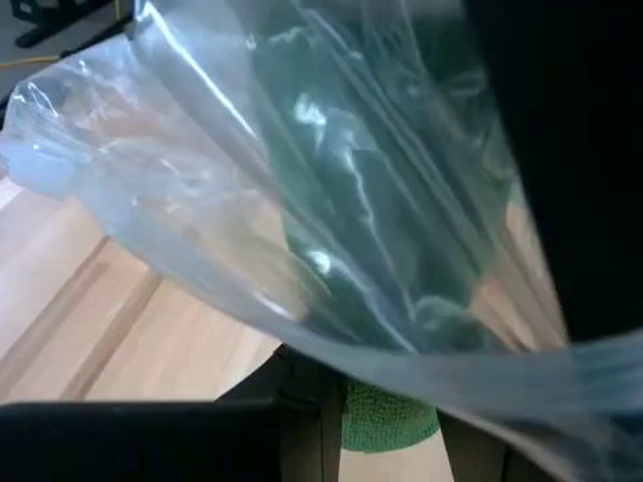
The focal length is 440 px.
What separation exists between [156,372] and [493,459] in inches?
8.31

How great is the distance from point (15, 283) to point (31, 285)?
11 millimetres

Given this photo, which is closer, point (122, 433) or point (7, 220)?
point (122, 433)

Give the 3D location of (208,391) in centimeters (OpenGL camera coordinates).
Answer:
(-6.0, -8.0, -23.0)

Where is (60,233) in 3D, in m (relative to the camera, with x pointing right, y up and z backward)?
(-0.181, 0.005, -0.306)

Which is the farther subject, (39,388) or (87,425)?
(39,388)

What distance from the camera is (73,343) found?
0.817 feet

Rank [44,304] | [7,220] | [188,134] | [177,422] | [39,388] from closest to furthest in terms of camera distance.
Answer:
[177,422] < [188,134] < [39,388] < [44,304] < [7,220]

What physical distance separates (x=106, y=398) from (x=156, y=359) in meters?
0.030

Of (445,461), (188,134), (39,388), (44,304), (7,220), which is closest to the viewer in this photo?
(188,134)

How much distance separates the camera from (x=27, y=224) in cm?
31.2

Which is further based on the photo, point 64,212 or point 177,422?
point 64,212

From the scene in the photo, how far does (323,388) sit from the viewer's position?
63 mm

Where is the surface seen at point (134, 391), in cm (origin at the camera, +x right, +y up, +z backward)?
(-9.8, -7.9, -23.0)

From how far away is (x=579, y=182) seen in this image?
2.4 cm

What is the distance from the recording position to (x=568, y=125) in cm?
2.3

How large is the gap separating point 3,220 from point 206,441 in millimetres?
356

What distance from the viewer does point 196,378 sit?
23.4cm

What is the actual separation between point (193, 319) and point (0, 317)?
0.115 m

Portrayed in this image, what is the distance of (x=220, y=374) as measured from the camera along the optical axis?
0.236 meters

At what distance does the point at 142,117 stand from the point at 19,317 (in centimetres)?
20.2

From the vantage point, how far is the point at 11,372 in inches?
9.35

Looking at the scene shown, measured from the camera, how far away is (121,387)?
0.232 metres
